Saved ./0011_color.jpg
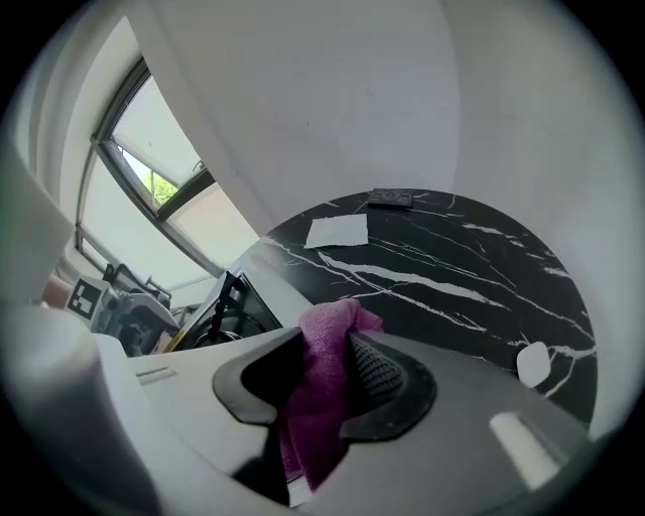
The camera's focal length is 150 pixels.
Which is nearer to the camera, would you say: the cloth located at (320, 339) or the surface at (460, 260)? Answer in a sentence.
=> The nearer to the camera, of the cloth located at (320, 339) and the surface at (460, 260), is the cloth located at (320, 339).
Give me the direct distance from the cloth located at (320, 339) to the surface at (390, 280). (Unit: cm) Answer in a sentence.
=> The distance separating the cloth located at (320, 339) and the surface at (390, 280) is roughly 15.4 centimetres.
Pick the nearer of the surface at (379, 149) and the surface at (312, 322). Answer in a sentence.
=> Of the surface at (379, 149) and the surface at (312, 322), nearest the camera position is the surface at (312, 322).
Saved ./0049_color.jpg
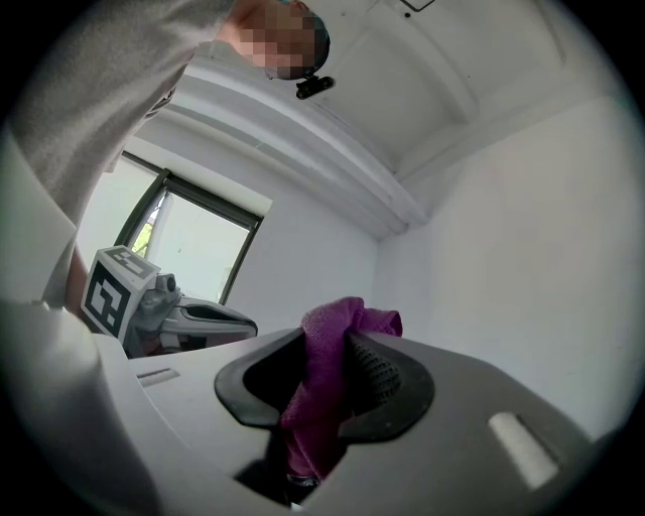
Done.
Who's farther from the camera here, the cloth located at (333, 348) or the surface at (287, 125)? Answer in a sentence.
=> Of the cloth located at (333, 348) and the surface at (287, 125), the more remote from the camera is the surface at (287, 125).
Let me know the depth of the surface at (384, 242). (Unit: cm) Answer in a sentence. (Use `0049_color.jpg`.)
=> Looking through the camera, the surface at (384, 242) is about 141.0 centimetres away.
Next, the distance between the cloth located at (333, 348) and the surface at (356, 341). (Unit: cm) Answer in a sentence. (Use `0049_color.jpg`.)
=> A straight line from the cloth located at (333, 348) to the surface at (356, 341) would be 1.9 centimetres long.
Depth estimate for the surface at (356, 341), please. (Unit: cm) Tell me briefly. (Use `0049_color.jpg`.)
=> The surface at (356, 341) sits 8.4 centimetres from the camera.
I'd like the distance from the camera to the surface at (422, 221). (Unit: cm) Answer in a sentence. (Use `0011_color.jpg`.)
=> Relative to the camera, the surface at (422, 221) sits at a depth of 25.7 centimetres.
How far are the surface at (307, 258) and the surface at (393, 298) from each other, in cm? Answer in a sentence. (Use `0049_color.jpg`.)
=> distance from the surface at (307, 258) to the surface at (393, 298) is roughly 70.2 centimetres
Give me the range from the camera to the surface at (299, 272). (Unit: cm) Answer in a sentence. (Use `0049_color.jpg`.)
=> The distance between the lens and the surface at (299, 272) is 94.9 centimetres.
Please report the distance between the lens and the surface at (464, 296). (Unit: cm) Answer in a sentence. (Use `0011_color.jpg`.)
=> As far as I can tell, the surface at (464, 296) is 15.7 centimetres from the camera.
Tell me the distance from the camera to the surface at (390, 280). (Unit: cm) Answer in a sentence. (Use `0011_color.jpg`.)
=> In camera coordinates, the surface at (390, 280) has a depth of 20.9 centimetres.
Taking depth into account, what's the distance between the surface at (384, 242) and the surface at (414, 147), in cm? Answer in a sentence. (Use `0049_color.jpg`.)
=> The distance of the surface at (384, 242) from the surface at (414, 147) is about 148.3 centimetres.
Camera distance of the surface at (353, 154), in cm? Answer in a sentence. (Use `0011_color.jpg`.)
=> The surface at (353, 154) lies at roughly 50.0 centimetres from the camera.
